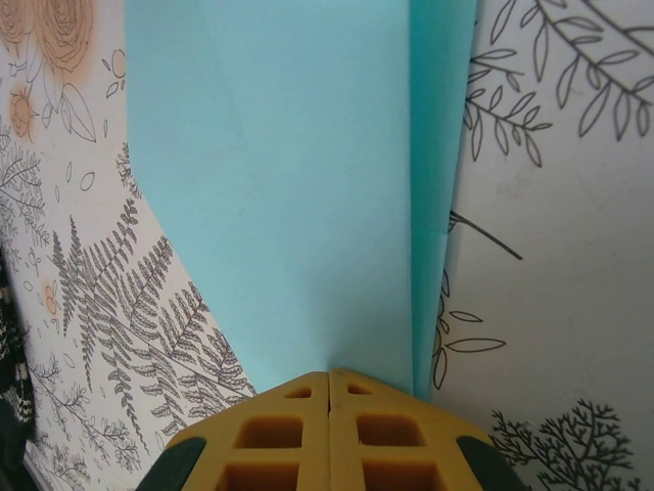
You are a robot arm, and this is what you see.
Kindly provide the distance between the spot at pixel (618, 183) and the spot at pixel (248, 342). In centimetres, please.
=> 8.8
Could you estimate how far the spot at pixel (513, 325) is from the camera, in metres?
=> 0.070
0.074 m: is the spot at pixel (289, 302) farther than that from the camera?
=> Yes.
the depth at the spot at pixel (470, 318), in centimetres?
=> 7.4
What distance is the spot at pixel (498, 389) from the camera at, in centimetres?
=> 7.3
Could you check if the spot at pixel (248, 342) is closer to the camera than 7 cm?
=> No.
